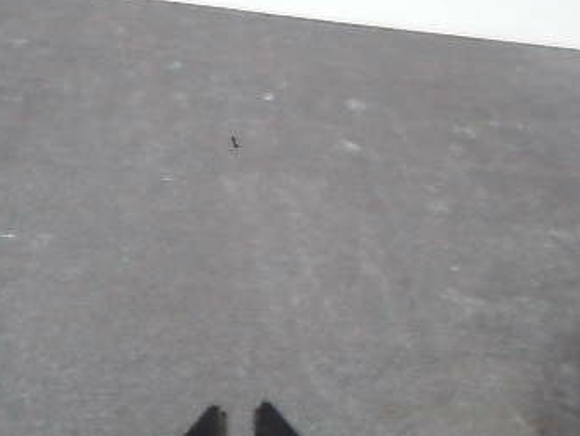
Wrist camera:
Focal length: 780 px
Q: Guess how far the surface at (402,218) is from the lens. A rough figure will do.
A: 0.44 m
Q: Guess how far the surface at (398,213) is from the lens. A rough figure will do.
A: 0.44 m
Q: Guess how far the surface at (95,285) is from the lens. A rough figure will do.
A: 0.34 m
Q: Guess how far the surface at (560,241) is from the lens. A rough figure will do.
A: 0.44 m
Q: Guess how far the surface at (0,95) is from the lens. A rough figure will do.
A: 0.48 m
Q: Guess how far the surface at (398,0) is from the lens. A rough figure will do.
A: 0.74 m
